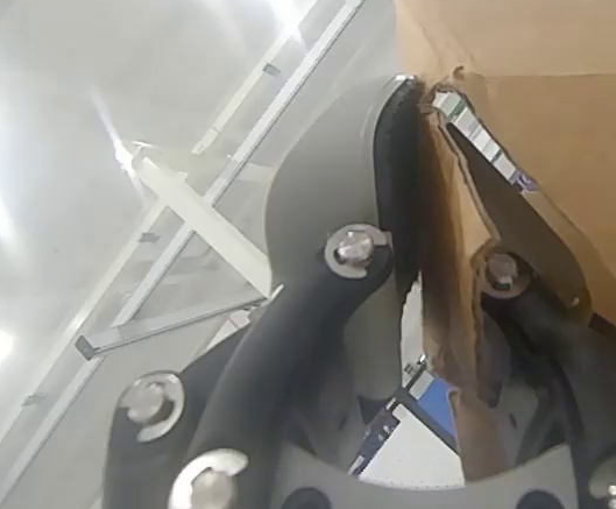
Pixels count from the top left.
Which one is more in the foreground, the spot at (x=119, y=164) or the spot at (x=583, y=317)? Answer: the spot at (x=583, y=317)
When you look at this picture and think about how far things are from the camera, which would you say is nearer, the spot at (x=72, y=42) or the spot at (x=352, y=193)? Answer: the spot at (x=352, y=193)
Work out how far the spot at (x=163, y=40) is from the camera's viewpoint. Roughly is fine. Don't use digits. Answer: four thousand four hundred sixty-one millimetres
depth from camera for the spot at (x=588, y=370)
Roughly is fine. Don't use digits. Answer: seventy-six millimetres
Could you estimate how far the spot at (x=503, y=387) is from the camera? Roughly is fine. Don't use digits. Answer: ninety-three millimetres
In three-dimensional space, how far apart are the spot at (x=503, y=387) and the spot at (x=163, y=40)? Roughly is fine. Don't use digits. Answer: four thousand eight hundred thirty-eight millimetres
